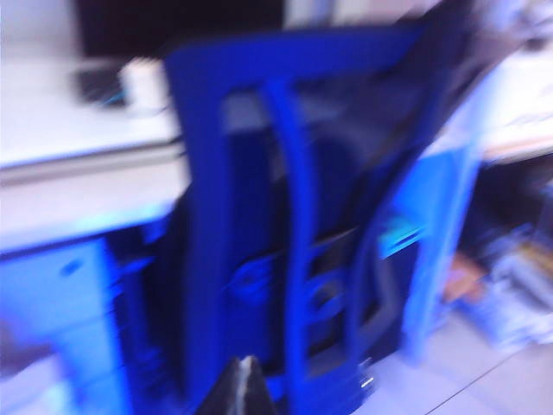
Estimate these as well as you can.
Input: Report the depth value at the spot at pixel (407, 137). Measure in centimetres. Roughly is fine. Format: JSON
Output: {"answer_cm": 47}
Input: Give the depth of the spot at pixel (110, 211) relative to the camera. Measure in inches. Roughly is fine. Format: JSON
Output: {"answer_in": 23}
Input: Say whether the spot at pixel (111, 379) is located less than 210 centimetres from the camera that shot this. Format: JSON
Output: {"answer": true}
